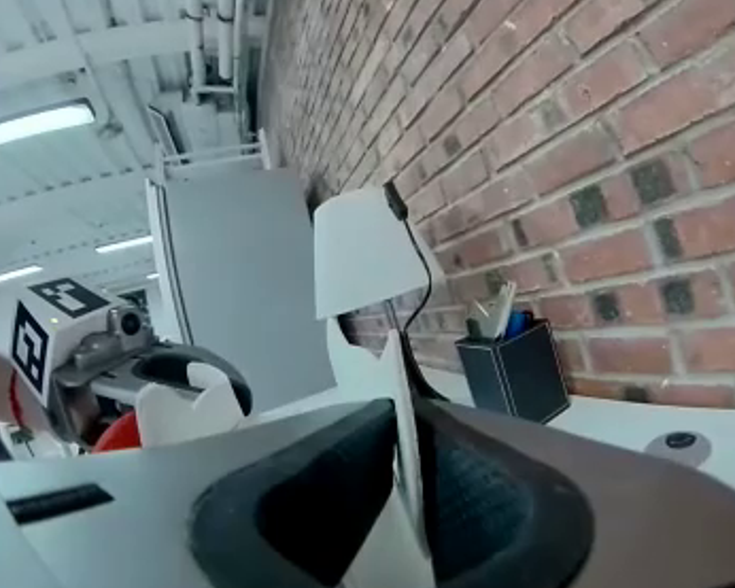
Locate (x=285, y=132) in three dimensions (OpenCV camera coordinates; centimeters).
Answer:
(-44.3, -83.0, 152.7)

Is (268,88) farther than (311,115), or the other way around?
(268,88)

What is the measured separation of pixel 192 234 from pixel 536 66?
108.9 centimetres

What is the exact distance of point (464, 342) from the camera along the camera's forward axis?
1.306 ft

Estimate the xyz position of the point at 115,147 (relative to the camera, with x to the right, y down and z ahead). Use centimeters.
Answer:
(-249.5, -132.4, 252.5)

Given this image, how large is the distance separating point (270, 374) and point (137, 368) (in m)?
0.91

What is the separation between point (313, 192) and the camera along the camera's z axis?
130.1 cm

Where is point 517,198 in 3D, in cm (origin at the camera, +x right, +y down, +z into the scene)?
(20.2, -12.6, 39.0)

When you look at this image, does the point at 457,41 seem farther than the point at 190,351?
Yes

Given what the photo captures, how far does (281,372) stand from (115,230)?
13.630 feet

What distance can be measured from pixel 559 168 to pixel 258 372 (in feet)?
3.42

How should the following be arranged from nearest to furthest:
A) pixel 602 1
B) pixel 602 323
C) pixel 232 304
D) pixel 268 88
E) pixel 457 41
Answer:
1. pixel 602 1
2. pixel 602 323
3. pixel 457 41
4. pixel 232 304
5. pixel 268 88

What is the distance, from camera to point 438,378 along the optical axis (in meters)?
0.67

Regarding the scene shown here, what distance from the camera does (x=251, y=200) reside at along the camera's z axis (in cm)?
111.1

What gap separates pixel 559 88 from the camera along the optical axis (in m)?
0.28

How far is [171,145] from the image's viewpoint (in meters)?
2.33

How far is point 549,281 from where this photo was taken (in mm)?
384

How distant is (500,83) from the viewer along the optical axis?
346 millimetres

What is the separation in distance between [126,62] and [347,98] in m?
2.17

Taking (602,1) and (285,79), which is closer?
(602,1)

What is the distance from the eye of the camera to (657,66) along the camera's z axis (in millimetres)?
177

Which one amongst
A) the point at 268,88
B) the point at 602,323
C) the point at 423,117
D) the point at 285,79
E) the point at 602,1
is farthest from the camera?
the point at 268,88

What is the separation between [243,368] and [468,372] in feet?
2.82
